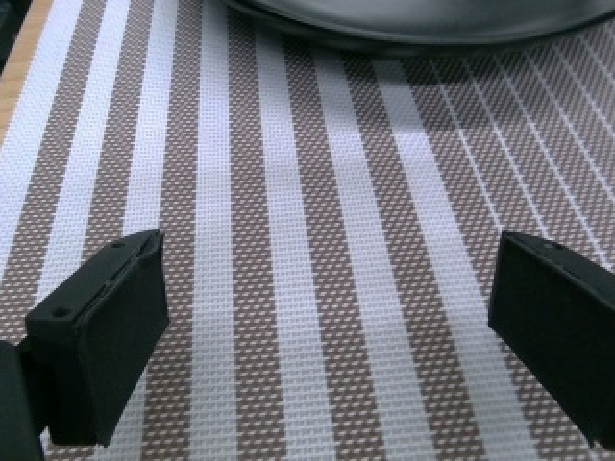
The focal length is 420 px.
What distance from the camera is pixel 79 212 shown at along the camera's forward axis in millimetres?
129

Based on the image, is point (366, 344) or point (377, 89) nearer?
point (366, 344)

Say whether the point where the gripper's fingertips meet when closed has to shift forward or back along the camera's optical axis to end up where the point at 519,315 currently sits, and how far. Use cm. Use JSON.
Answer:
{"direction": "back", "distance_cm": 2.8}

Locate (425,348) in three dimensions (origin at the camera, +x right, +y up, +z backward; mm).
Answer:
(30, -30, -108)

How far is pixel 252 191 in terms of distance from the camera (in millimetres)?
134

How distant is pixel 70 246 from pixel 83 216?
0.011 metres

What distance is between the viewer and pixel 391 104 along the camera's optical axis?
0.503ft

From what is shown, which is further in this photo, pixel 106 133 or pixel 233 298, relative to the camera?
pixel 106 133

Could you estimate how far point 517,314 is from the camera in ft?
0.281

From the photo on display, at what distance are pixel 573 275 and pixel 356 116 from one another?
96 mm

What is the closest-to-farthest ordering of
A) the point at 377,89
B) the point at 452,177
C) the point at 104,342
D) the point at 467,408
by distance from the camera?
the point at 104,342 → the point at 467,408 → the point at 452,177 → the point at 377,89

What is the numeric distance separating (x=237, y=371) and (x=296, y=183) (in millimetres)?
61

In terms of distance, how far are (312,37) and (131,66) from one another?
0.074 meters

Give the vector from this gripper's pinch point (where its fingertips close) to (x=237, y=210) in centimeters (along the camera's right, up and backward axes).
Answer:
(-2.7, 1.4, -1.6)

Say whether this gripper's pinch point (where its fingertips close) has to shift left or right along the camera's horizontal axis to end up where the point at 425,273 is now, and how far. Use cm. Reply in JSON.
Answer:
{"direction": "right", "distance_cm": 2.8}

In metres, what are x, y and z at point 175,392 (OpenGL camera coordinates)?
(-0.033, -0.040, -0.102)

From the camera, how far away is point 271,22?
151mm

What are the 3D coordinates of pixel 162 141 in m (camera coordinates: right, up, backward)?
(-0.051, 0.031, -0.144)

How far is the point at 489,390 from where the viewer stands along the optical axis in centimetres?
10.3

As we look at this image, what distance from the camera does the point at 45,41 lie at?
0.173 m

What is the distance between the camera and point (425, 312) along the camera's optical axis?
11.3 centimetres

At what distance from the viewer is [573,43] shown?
171 millimetres

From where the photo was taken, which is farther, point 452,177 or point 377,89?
point 377,89

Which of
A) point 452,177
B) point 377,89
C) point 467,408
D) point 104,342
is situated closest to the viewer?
point 104,342

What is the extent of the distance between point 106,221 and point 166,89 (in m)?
0.060

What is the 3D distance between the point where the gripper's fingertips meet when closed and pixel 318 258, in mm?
8
